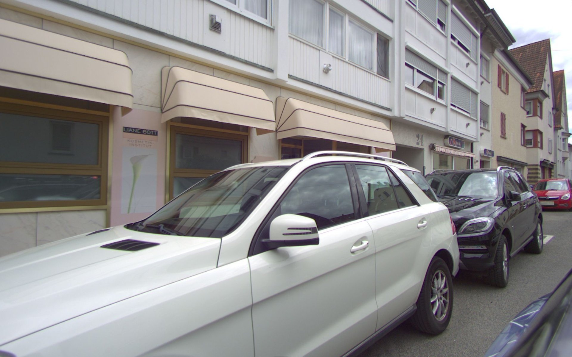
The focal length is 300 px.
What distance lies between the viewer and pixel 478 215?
4145 millimetres

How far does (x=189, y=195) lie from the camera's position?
2.87 metres

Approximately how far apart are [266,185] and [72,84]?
300cm

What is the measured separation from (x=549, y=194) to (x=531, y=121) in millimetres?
18685

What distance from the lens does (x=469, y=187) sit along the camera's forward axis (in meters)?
6.85

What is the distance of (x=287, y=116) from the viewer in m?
6.27

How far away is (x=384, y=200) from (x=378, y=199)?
0.10 m

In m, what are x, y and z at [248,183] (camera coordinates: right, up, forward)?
(-0.26, -0.06, 2.30)

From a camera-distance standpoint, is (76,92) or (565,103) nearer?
(76,92)

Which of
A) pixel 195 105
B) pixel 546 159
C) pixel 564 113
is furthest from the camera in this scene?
pixel 564 113

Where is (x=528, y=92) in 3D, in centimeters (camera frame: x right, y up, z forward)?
(2014, 652, 2423)

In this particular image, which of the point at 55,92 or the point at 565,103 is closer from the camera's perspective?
the point at 55,92

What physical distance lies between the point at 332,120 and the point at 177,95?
3.49 meters

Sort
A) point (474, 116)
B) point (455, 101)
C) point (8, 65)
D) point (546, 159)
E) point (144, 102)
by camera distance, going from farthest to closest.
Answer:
1. point (546, 159)
2. point (474, 116)
3. point (455, 101)
4. point (144, 102)
5. point (8, 65)

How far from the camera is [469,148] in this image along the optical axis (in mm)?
14813

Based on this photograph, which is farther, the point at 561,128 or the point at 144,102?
the point at 561,128

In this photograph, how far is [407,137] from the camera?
10631 millimetres

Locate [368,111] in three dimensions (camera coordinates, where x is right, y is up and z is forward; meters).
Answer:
(2.58, 1.85, 8.86)

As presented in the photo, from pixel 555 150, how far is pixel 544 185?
2355cm

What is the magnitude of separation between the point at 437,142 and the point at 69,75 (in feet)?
39.8

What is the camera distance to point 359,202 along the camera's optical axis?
3.24 meters

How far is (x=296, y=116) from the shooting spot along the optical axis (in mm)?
6048

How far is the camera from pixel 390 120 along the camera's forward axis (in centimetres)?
967
